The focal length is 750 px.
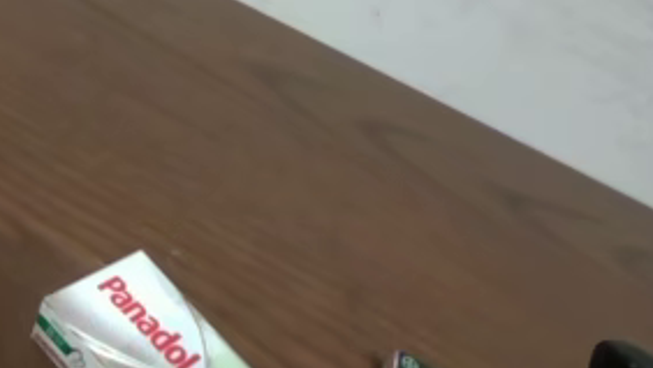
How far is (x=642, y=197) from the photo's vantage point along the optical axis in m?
0.645

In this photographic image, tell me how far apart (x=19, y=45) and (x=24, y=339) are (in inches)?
8.27

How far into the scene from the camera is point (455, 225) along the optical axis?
0.491m

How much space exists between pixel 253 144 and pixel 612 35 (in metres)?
0.292

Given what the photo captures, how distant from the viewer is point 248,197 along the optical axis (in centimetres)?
41.5

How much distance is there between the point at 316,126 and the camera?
0.507 meters

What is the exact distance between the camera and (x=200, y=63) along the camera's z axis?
0.500 meters

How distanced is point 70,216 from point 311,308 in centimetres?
12.3

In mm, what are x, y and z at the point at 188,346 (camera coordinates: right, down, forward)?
(-51, 59, 277)

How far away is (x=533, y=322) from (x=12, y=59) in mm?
331

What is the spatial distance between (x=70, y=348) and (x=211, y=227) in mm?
125

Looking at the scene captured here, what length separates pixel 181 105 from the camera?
45.3 centimetres

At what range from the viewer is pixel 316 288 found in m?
0.385

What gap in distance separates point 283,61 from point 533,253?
21.6 cm

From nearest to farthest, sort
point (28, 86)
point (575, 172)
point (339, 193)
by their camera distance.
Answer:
point (28, 86)
point (339, 193)
point (575, 172)

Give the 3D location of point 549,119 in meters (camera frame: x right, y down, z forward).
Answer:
(0.171, -0.052, 0.619)

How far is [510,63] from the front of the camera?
0.599 metres

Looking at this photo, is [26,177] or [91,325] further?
[26,177]

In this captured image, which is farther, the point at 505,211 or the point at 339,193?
the point at 505,211

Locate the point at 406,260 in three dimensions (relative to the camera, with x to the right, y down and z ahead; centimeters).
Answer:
(4.2, 4.2, 43.9)

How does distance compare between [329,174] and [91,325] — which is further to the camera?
[329,174]

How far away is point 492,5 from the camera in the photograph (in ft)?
1.894

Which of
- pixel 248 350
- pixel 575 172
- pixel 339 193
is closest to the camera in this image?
pixel 248 350
